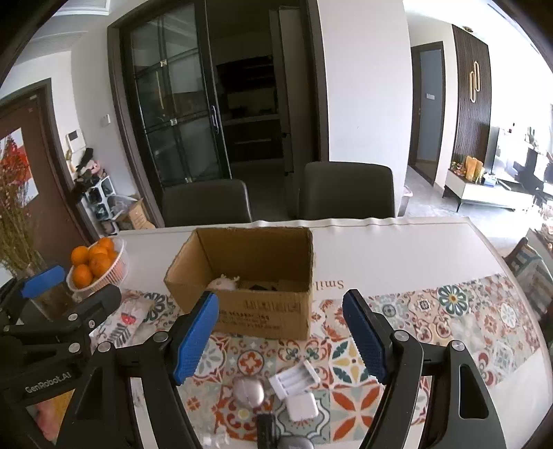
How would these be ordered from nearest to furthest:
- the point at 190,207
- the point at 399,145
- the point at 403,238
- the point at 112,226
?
the point at 403,238 < the point at 190,207 < the point at 399,145 < the point at 112,226

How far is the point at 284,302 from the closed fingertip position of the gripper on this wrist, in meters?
0.157

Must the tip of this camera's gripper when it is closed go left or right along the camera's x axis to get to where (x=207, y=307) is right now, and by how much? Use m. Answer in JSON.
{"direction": "left", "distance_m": 0.037}

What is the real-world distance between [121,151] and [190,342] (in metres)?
1.933

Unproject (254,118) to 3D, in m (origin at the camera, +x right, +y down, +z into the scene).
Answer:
(-0.381, -1.782, 2.814)

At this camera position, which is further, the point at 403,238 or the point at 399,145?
the point at 399,145

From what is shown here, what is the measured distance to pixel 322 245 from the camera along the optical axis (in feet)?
1.857

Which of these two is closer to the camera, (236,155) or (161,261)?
(161,261)

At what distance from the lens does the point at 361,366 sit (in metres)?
0.302

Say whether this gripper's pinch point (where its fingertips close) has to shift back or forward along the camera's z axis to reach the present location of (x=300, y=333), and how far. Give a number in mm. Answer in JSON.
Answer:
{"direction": "forward", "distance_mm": 208}

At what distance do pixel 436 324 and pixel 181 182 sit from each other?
185.7 centimetres

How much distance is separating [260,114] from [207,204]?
2.771 meters

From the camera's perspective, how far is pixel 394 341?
2.65 inches

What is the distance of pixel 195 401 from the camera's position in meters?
0.269

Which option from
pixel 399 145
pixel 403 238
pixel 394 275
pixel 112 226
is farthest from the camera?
pixel 112 226

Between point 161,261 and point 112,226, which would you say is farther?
point 112,226

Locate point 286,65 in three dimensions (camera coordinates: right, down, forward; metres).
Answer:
(0.048, -1.199, 1.126)

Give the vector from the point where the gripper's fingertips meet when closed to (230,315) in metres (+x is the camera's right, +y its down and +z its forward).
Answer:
(-0.080, 0.088, 0.193)

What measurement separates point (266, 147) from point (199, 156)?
1848 mm

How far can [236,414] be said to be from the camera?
253mm

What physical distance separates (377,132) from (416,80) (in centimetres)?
269.0

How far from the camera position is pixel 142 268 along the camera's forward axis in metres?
0.552

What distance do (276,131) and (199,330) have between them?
330.1cm

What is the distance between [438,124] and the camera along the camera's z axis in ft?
7.634

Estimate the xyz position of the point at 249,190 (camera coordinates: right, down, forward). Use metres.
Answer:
(-0.357, -0.569, 2.479)

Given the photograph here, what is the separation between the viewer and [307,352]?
34.1 centimetres

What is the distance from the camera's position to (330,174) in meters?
0.773
